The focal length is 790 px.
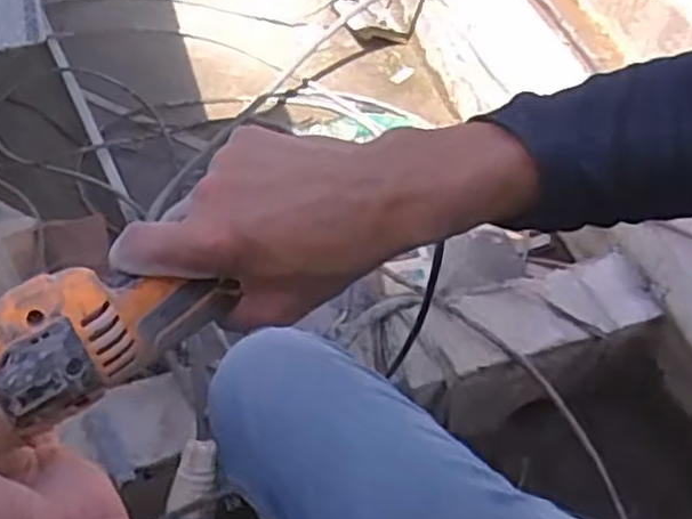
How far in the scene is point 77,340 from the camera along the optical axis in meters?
0.359

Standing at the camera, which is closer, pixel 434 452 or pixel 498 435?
pixel 434 452

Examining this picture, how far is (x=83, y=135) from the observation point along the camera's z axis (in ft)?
4.520

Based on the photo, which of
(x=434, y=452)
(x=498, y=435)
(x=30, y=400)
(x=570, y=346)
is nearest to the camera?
(x=30, y=400)

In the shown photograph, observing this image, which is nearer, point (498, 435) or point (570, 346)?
point (570, 346)

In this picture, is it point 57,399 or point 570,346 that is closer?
point 57,399

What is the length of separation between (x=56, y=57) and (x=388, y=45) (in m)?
0.668

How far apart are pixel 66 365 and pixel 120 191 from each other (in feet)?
3.110

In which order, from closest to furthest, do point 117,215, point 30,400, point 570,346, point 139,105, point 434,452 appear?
1. point 30,400
2. point 434,452
3. point 570,346
4. point 117,215
5. point 139,105

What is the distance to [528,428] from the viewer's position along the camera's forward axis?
1.066m

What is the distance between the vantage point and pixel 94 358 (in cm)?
36.6

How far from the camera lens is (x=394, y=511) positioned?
1.750 feet

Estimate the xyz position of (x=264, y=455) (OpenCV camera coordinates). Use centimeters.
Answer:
(-5.7, 13.0, 55.8)

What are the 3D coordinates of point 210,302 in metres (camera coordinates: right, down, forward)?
(-0.069, 0.021, 0.404)

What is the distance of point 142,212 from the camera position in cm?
125.6

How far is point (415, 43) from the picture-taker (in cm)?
154.4

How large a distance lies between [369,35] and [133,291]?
1256 mm

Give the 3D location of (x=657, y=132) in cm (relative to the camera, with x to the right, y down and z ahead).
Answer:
(14.4, -6.0, 37.2)

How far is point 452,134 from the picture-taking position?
39.1 centimetres

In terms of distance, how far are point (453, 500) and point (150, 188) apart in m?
0.990

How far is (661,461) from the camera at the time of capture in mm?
1032

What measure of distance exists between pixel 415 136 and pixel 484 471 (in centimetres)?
27.5

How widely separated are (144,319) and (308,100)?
111.7cm
